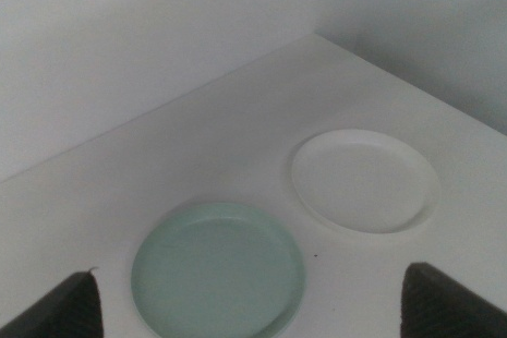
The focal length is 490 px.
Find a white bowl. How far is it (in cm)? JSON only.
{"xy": [363, 180], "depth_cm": 64.7}
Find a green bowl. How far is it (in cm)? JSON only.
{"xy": [217, 276], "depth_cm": 54.4}
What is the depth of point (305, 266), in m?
0.558
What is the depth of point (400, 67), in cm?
99.0
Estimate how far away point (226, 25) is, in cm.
75.6
